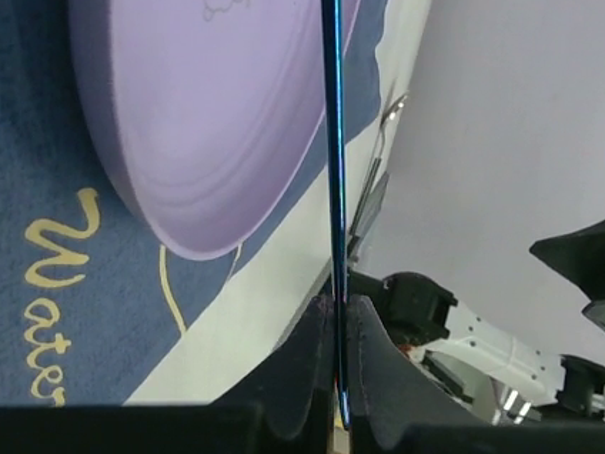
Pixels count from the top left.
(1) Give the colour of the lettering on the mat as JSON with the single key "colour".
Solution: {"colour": "gold"}
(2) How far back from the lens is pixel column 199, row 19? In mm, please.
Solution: 192 mm.
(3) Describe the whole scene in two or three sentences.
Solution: A lavender dish sits on a dark blue mat with gold lettering, on a pale tabletop. A dark gripper at the bottom holds a slim, glossy blue rod-like object that crosses the view from top to bottom. Some metallic utensils lie near the table's edge, and part of a white and black robot arm is visible at the lower right.
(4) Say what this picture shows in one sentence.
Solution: A dark gripper holds a long, thin, shiny blue rod-like object over a table with a lavender dish on a blue mat.
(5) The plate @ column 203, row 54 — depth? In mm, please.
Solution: Close to 202 mm.
